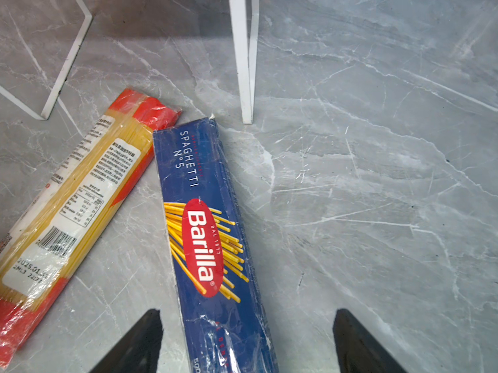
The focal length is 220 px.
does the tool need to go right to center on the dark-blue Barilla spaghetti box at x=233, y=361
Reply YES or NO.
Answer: NO
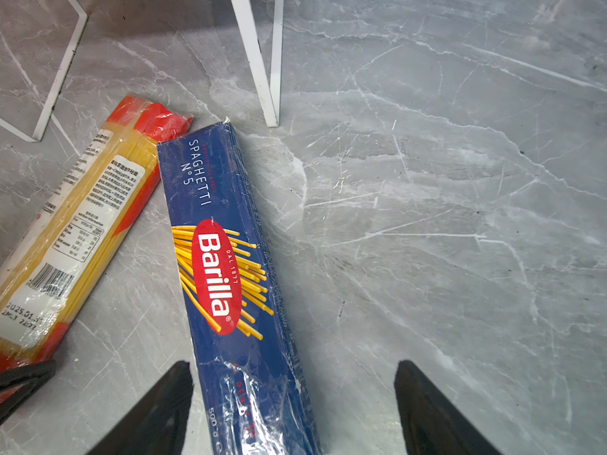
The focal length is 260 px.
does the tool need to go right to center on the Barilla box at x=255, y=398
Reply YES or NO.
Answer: NO
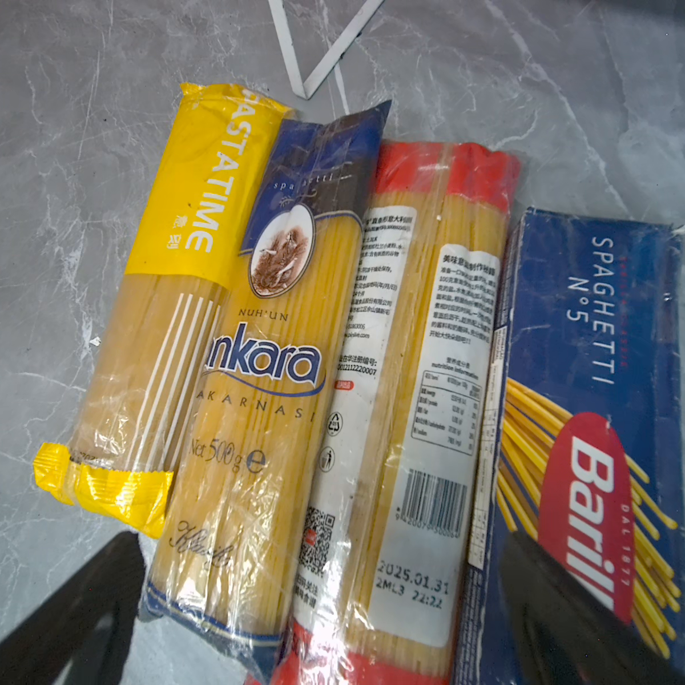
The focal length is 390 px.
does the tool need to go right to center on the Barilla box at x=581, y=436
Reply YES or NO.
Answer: YES
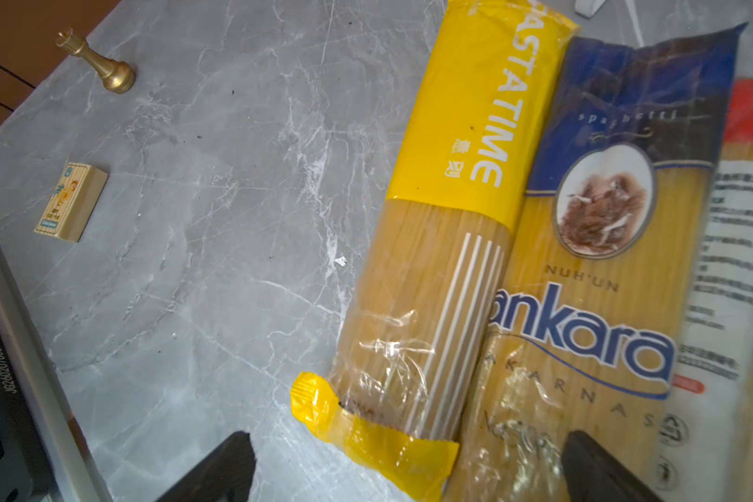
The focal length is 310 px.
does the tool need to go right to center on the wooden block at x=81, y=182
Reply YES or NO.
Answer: NO
